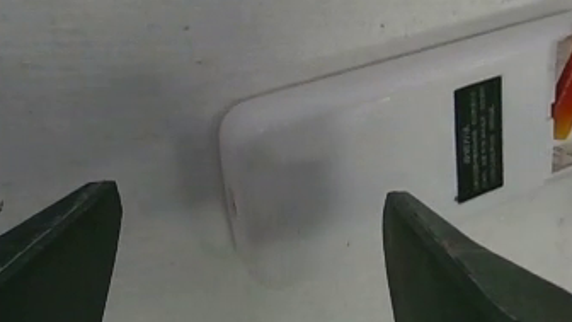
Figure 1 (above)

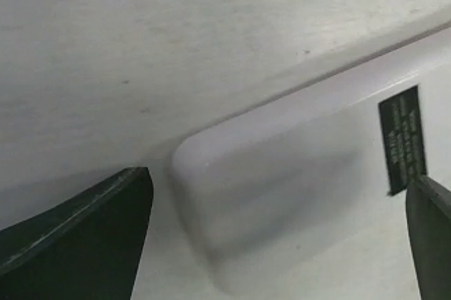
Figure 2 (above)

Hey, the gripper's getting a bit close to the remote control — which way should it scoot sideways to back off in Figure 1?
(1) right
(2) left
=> 2
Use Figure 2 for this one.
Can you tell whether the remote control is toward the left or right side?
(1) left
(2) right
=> 2
